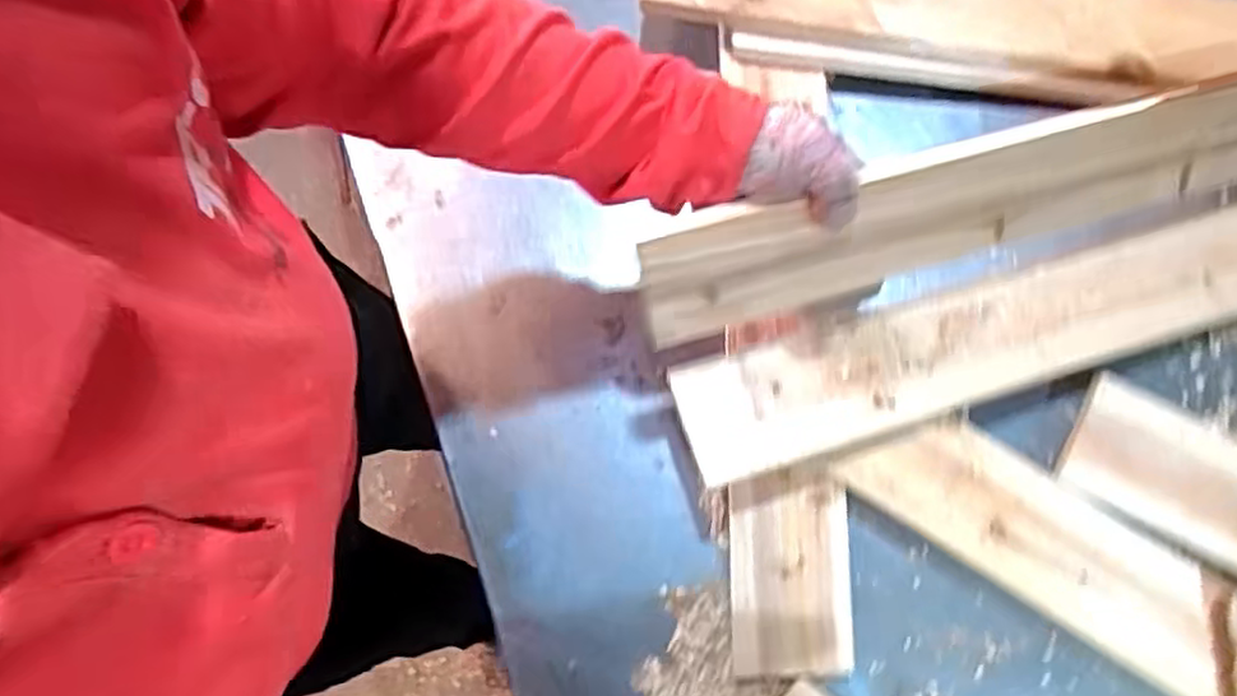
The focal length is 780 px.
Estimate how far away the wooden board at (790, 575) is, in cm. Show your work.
Endpoints: (787, 472), (797, 678)
Real size: about 13.8 cm
Apparent size = sqrt((797 - 787)^2 + (678 - 472)^2) = 206 px
Depth = focal length * real size / apparent size = 780 * 13.8 / 206 = 52.3 cm
